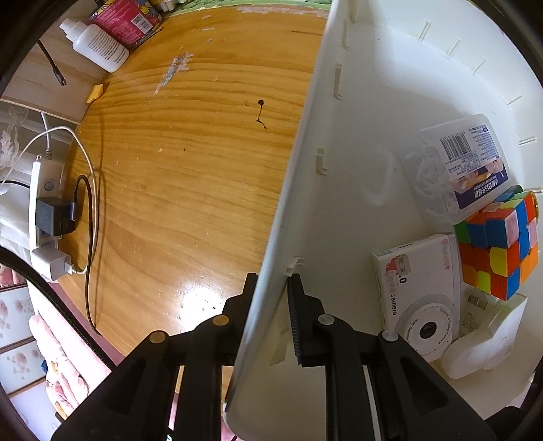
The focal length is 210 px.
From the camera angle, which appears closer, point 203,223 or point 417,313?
point 417,313

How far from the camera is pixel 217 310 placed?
189 millimetres

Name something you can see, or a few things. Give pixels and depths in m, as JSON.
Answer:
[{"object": "glossy orange-brown wooden tabletop", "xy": [190, 288], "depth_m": 0.192}]

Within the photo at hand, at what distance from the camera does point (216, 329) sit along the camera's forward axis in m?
0.074

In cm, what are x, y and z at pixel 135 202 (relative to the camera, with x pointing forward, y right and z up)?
(20.2, -15.4, 3.0)

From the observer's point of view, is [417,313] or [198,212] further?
[198,212]

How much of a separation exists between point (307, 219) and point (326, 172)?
4.2 cm

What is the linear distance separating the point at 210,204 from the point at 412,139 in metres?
0.191

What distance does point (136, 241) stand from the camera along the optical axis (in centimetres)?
20.3

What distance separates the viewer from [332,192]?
6.37 inches

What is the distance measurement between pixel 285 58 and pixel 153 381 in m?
0.258

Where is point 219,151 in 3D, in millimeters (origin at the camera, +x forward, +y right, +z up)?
(182, -47, 71)

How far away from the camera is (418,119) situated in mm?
135

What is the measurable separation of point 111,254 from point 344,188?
27.8 centimetres

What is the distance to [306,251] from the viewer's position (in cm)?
16.9

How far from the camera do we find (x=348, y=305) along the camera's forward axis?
163 millimetres

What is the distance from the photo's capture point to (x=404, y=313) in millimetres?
128
